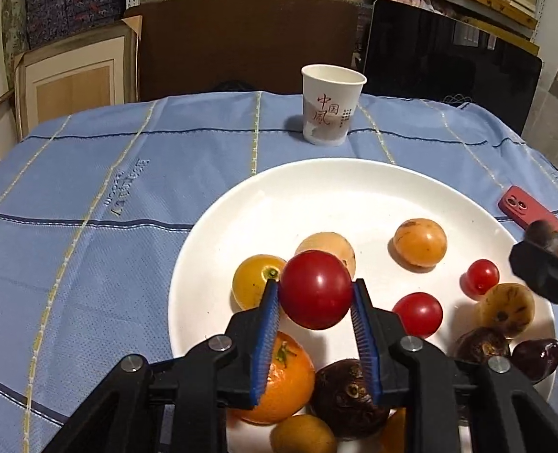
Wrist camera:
distance from camera to the red tomato @ <316, 289>:
4.2 inches
distance from camera to the mandarin @ <288, 382>:
4.4 inches
sensor-to-blue checked tablecloth @ <80, 198> distance:
9.7 inches
camera range gap the white plate @ <319, 171> over the yellow tomato @ <254, 281>:
3.5 inches
